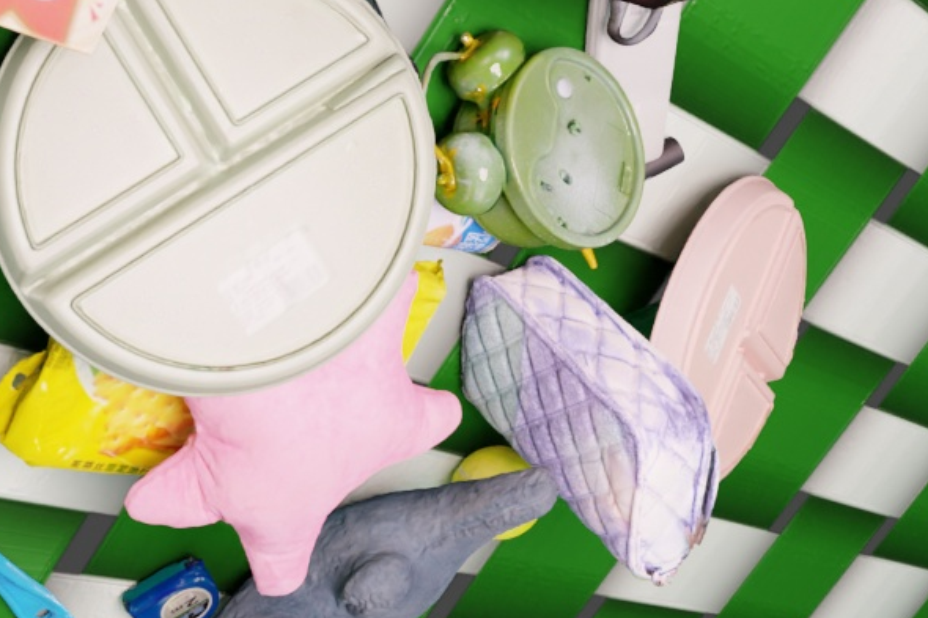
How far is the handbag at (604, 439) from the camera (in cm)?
90.6
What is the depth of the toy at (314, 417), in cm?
77.2
